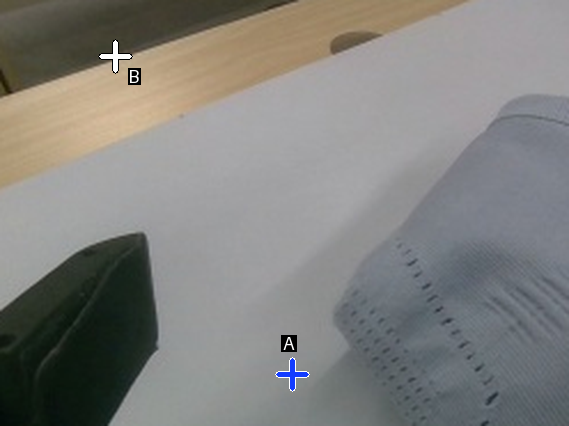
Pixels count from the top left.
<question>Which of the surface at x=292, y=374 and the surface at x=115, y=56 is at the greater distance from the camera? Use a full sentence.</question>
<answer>Of the pair the surface at x=292, y=374 and the surface at x=115, y=56, the one farther out is the surface at x=115, y=56.</answer>
